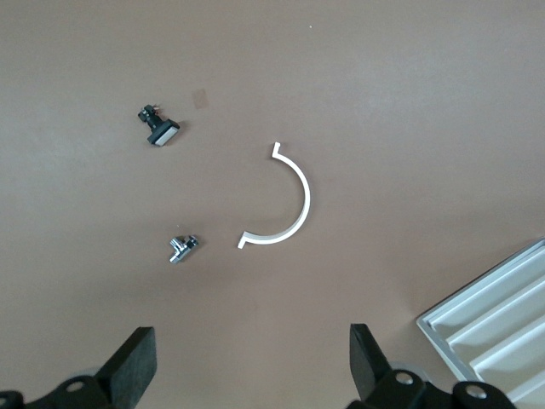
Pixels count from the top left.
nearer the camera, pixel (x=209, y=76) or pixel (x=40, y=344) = Pixel (x=209, y=76).
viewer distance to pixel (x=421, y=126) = 56.5 cm.
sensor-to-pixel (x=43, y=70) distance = 54.7 cm.
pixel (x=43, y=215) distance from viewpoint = 59.2 cm.
